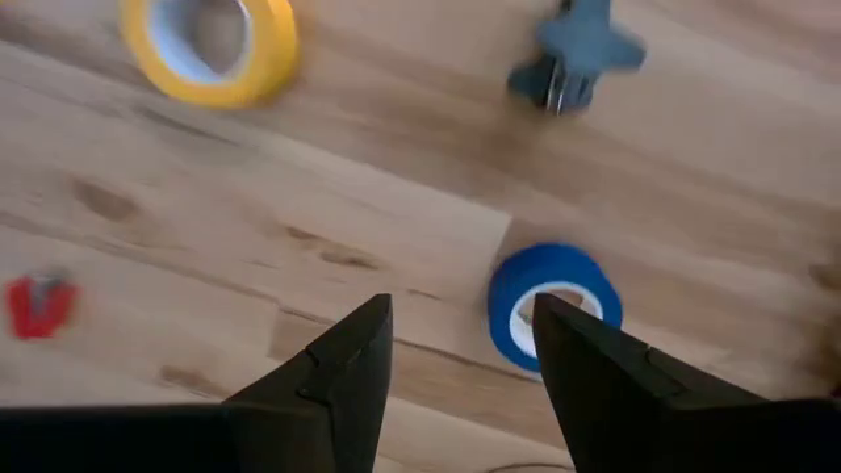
1. Tell the distance of the fingers tips to the grey stapler remover seen at (574, 59). In inches, please. Digits only.
4.5
